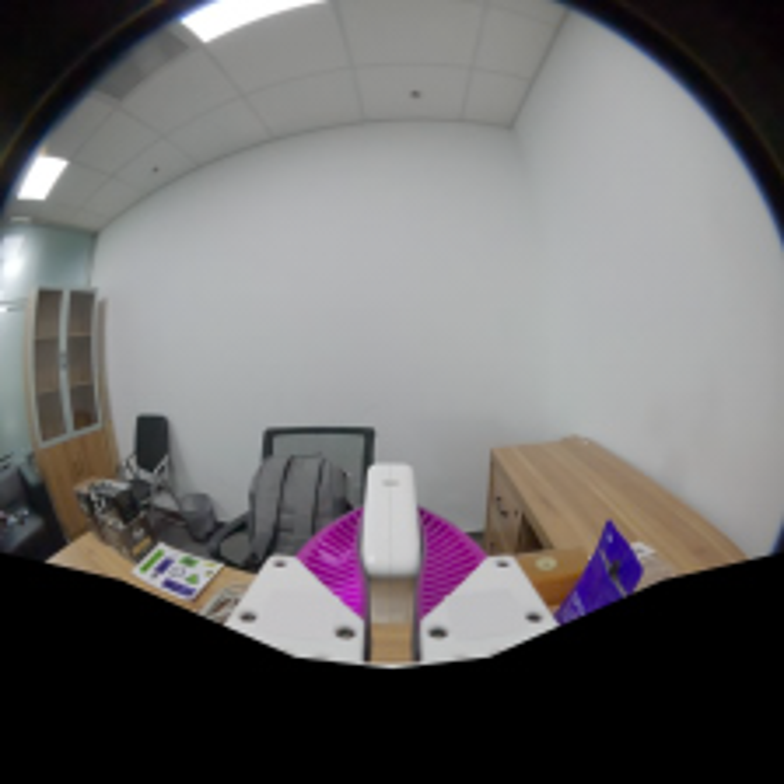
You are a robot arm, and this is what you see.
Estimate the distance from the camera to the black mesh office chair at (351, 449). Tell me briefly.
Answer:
Close to 100.7 cm.
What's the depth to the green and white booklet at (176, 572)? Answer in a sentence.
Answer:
It's about 40.2 cm away.
